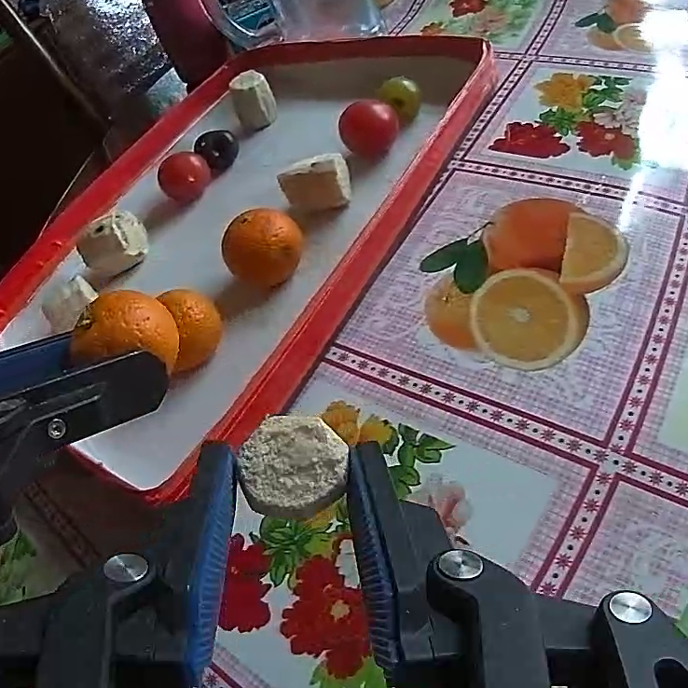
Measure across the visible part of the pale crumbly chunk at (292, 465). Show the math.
Actual size ≈ 2.2 cm
Endpoints: (292, 414), (292, 518)
Size in pixels = 518 − 414 = 104 px
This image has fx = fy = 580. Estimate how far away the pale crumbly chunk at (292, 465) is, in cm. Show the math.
Distance from the camera = focal length × actual size / size in pixels = 580 × 2.2 / 104 = 12.3 cm
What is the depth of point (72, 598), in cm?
7.0
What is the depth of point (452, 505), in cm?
16.5
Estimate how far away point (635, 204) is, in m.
0.212
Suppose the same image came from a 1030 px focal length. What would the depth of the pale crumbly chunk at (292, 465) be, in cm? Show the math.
Distance from the camera = focal length × actual size / size in pixels = 1030 × 2.2 / 104 = 21.8 cm
